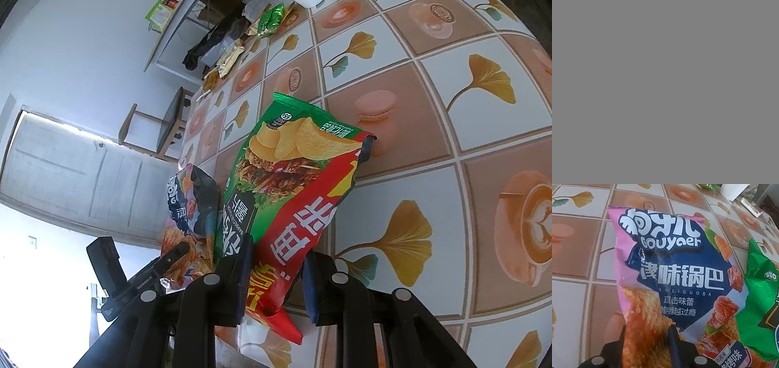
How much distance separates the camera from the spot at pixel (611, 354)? approx. 7.6 centimetres
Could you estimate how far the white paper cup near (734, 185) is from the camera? approx. 38.9 centimetres
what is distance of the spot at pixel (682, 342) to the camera approx. 9.1 centimetres
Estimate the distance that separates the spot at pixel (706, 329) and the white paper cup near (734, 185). approx. 43.3 centimetres
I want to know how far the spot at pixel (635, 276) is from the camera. approx. 11.6 centimetres
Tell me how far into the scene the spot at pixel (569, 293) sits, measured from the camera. approx. 12.5 centimetres
